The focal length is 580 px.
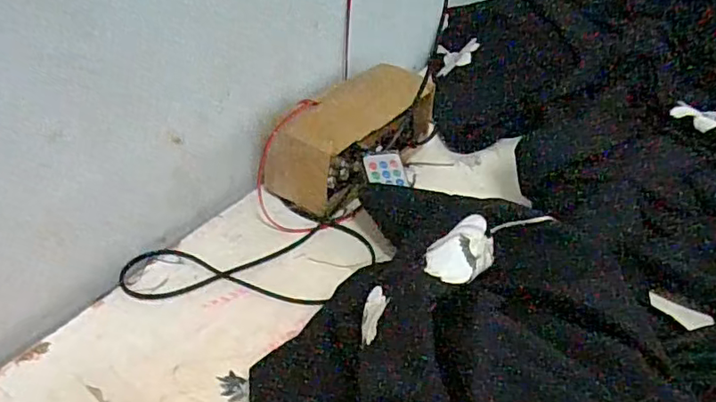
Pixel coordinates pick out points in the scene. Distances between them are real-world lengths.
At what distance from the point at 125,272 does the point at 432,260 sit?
0.261 meters

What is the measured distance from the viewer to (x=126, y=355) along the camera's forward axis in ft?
1.327

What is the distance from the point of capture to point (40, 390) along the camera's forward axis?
379 millimetres

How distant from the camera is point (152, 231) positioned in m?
0.477

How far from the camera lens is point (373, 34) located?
983 mm

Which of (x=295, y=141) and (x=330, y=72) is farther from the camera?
(x=330, y=72)

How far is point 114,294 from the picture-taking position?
1.439 ft

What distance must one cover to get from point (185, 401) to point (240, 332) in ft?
0.221

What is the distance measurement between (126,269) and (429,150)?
1.107 ft

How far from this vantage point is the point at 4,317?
39.0 centimetres

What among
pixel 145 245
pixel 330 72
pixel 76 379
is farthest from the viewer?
pixel 330 72

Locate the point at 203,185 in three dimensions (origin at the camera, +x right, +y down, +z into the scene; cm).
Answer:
(-13.4, -1.4, 50.2)

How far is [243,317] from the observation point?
0.446m

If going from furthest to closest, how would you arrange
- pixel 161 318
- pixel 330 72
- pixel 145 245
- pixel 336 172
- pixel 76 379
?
pixel 330 72 → pixel 336 172 → pixel 145 245 → pixel 161 318 → pixel 76 379

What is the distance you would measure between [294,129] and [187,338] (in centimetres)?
19.6

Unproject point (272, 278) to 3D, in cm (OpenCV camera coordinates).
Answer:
(-7.1, 6.4, 47.8)

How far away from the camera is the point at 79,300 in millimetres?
437

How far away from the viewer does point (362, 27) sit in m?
0.979

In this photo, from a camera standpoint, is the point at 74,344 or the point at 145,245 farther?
the point at 145,245

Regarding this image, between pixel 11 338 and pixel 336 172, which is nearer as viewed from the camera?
pixel 11 338

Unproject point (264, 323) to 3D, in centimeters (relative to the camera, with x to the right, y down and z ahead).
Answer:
(-7.2, 9.4, 44.5)

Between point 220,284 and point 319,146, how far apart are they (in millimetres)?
140

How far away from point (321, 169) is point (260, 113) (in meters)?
0.083
